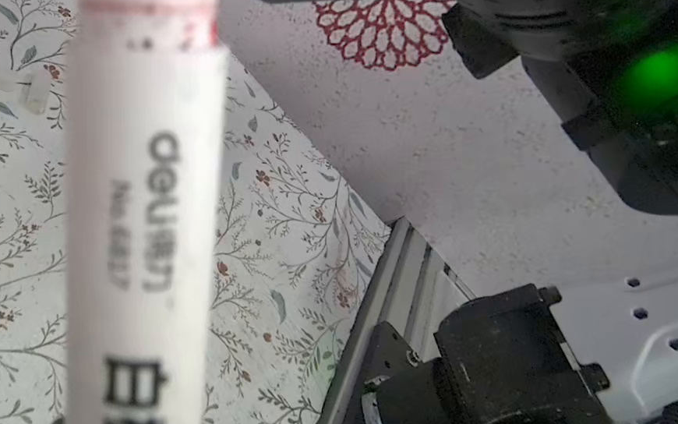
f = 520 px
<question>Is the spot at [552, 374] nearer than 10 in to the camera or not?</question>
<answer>no</answer>
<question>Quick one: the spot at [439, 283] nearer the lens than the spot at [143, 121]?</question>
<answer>no</answer>
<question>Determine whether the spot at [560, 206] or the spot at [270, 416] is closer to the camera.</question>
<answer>the spot at [270, 416]</answer>
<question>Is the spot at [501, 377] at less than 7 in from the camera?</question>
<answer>no</answer>
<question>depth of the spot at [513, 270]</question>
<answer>roughly 29.3 in</answer>
